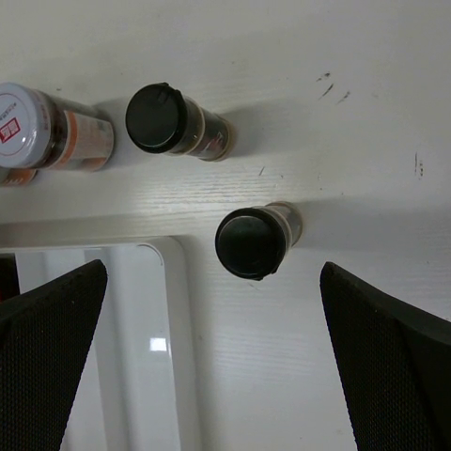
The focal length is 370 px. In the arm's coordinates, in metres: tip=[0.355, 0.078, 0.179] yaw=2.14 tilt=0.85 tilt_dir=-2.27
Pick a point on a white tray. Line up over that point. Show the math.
White tray: at (135, 403)
Where the gripper would land: (252, 250)
Gap right in the picture ≈ -0.146 m
Gap up in the picture ≈ -0.173 m
Picture right, in the arm's axes = (cos(yaw), sin(yaw)) = (cos(2.14), sin(2.14)) = (-0.539, 0.842)
Picture up, in the arm's axes = (-sin(yaw), cos(yaw)) = (-0.842, -0.539)
Move = gap right * picture right + gap up * picture up = -0.146 * (-0.539, 0.842) + (-0.173) * (-0.842, -0.539) = (0.224, -0.030) m
New position = tip + move = (0.355, 0.078) + (0.224, -0.030) = (0.579, 0.048) m
Distance to move = sqrt(0.224^2 + (-0.030)^2) = 0.226 m
Lined up already (within 0.02 m)? 0.226 >= 0.02, so no
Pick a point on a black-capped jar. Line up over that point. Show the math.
Black-capped jar: at (256, 237)
Where the gripper would land: (252, 250)
Gap right in the picture ≈ 0.003 m
Gap up in the picture ≈ 0.007 m
Picture right, in the arm's axes = (cos(yaw), sin(yaw)) = (cos(2.14), sin(2.14)) = (-0.539, 0.842)
Picture up, in the arm's axes = (-sin(yaw), cos(yaw)) = (-0.842, -0.539)
Move = gap right * picture right + gap up * picture up = 0.003 * (-0.539, 0.842) + 0.007 * (-0.842, -0.539) = (-0.008, -0.001) m
New position = tip + move = (0.355, 0.078) + (-0.008, -0.001) = (0.347, 0.077) m
Distance to move = sqrt((-0.008)^2 + (-0.001)^2) = 0.008 m
Lined up already (within 0.02 m)? 0.008 < 0.02, so yes
